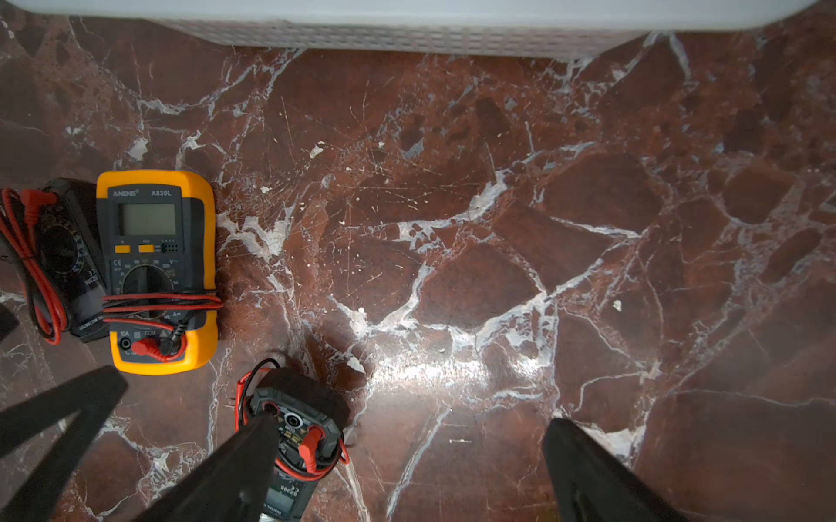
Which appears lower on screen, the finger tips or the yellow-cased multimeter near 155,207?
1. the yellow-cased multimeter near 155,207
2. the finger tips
2
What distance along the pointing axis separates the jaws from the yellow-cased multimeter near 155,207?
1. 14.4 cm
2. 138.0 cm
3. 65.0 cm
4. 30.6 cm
1
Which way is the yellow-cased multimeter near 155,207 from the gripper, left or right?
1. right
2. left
2
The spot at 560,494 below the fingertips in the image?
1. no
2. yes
2
